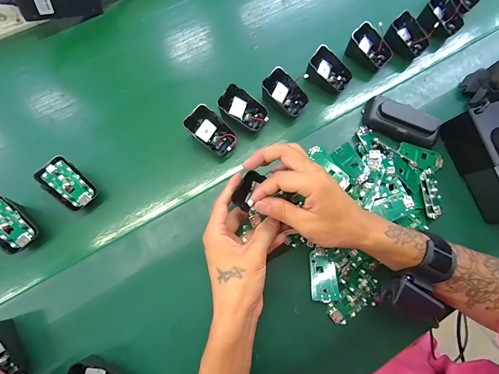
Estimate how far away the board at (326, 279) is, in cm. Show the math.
Edge pixels: (324, 252), (327, 303)
Real span: about 6.3 cm
Span in the image = sqrt((327 - 324)^2 + (303 - 252)^2) = 51 px
Focal length: about 260 px
Distance = focal length * real span / span in the image = 260 * 6.3 / 51 = 32.1 cm
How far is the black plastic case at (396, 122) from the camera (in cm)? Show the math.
Edge pixels: (362, 110), (438, 134)
Real span: about 11.7 cm
Span in the image = sqrt((438 - 362)^2 + (134 - 110)^2) = 80 px
Distance = focal length * real span / span in the image = 260 * 11.7 / 80 = 38.0 cm
